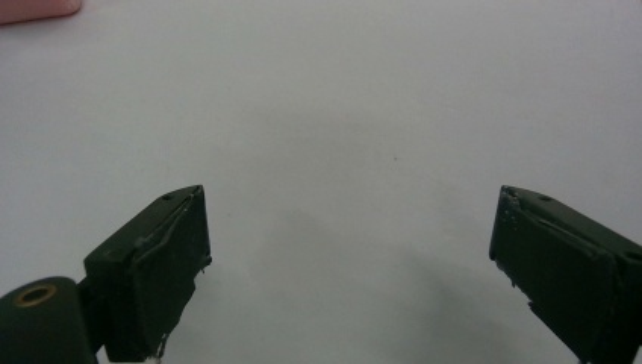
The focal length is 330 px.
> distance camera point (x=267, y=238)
around 0.130 metres
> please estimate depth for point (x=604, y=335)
around 0.061 metres
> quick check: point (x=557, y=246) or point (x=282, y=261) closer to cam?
point (x=557, y=246)
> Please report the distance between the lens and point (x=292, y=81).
around 0.174 metres
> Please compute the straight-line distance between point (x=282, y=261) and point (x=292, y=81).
around 0.096 metres
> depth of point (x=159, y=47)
around 0.185 metres
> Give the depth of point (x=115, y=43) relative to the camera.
around 0.186 metres
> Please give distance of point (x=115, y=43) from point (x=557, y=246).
around 0.224 metres
